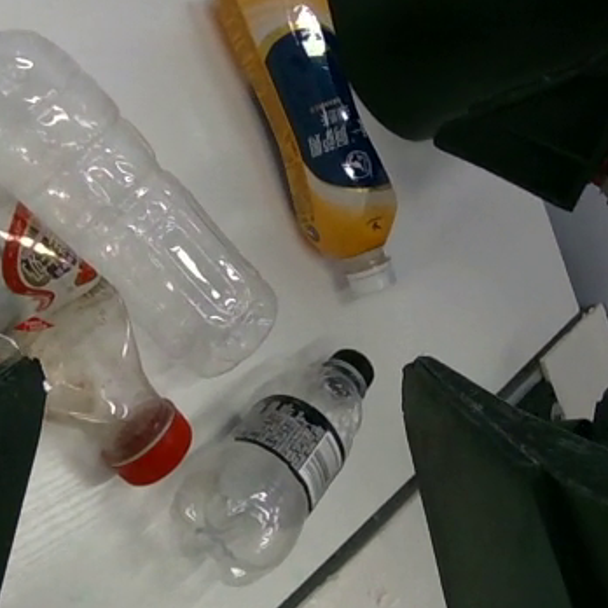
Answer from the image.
### Seen from the wrist camera, if the gripper carried a box over to the white-capped bottle @ 56,140, which way would the gripper move, left or right?
left

### Seen from the wrist camera, if the white-capped bottle @ 56,140 were carried over to a box held by the gripper, which way would the white-capped bottle @ 56,140 move, right or left?
right

